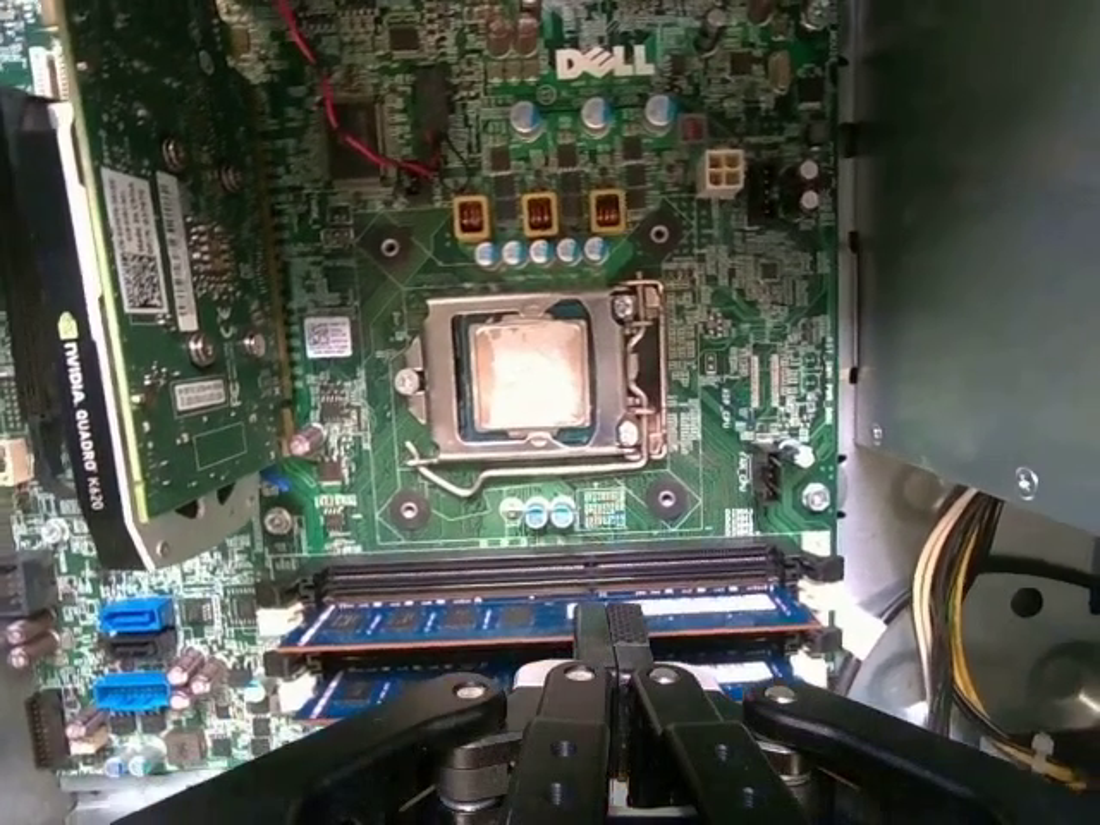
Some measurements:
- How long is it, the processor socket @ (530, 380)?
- about 74 millimetres
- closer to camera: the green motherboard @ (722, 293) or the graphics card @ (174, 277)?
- the graphics card
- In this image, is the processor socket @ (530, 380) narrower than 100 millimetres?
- yep
